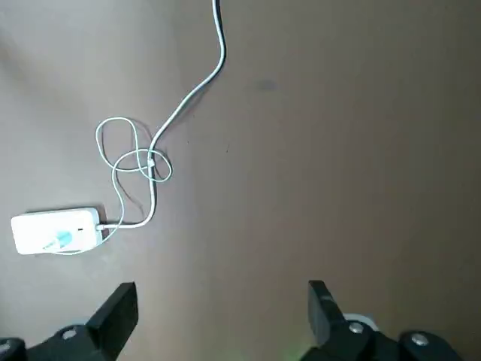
narrower than 20 cm, the phone charger at pixel (68, 231)? Write 1 for yes and 0 for no. 1
Roughly how long would you say the phone charger at pixel (68, 231) is (cm)? I'd put the phone charger at pixel (68, 231) at 18.6 cm.
What's the camera's distance to the phone charger at pixel (68, 231) (cm)? 62.7 cm or so.
